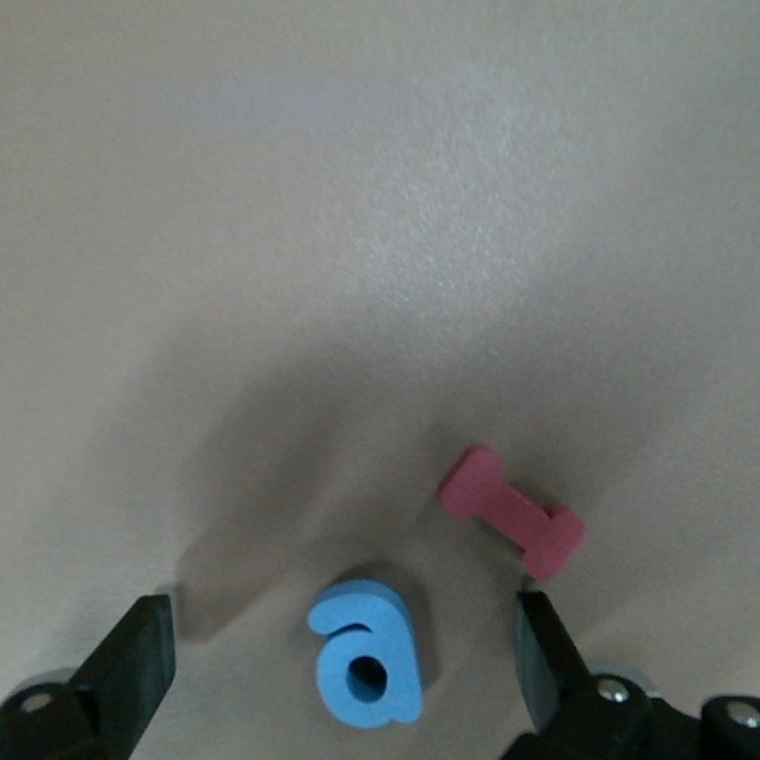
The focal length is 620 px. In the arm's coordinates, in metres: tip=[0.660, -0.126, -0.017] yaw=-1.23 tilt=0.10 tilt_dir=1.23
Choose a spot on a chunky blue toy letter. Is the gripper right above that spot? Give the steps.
Chunky blue toy letter: pixel (369, 668)
Spot straight below the gripper: (344, 605)
Error right in the image: about 0.007 m
Error up in the image: about -0.010 m
Image right, in the arm's axes = (cos(yaw), sin(yaw)) = (cos(-1.23), sin(-1.23)) = (0.334, -0.942)
Image up, in the arm's axes = (-sin(yaw), cos(yaw)) = (0.942, 0.334)
Move = error right * image right + error up * image up = 0.007 * (0.334, -0.942) + (-0.010) * (0.942, 0.334) = (-0.007, -0.010) m
Target = tip + move = (0.660, -0.126) + (-0.007, -0.010) = (0.653, -0.136) m
Length of the move = sqrt((-0.007)^2 + (-0.010)^2) = 0.012 m
Lined up (within 0.02 m)? 0.012 < 0.02, so yes
